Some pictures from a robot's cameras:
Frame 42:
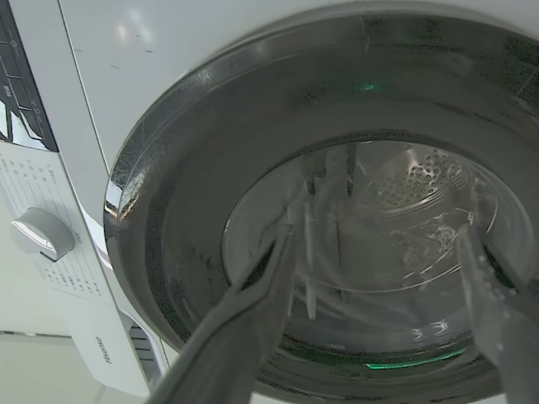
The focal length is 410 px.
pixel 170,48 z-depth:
321 millimetres
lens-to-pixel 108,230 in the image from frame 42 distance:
375 millimetres
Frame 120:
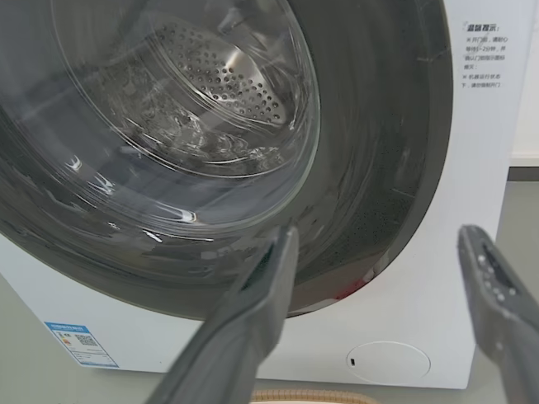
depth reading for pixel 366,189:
319 millimetres
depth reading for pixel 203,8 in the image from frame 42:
300 millimetres
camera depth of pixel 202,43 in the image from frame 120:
403 millimetres
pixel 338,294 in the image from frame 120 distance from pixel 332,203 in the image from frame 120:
94 millimetres
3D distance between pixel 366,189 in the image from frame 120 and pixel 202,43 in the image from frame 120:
210 millimetres
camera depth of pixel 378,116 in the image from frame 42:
267 millimetres
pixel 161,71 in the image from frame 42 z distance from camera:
333 millimetres
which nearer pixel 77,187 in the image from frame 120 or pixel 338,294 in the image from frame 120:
Pixel 338,294 in the image from frame 120
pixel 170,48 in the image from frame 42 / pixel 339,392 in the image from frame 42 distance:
423 millimetres
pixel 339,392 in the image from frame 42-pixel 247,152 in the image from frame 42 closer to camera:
Pixel 247,152 in the image from frame 42
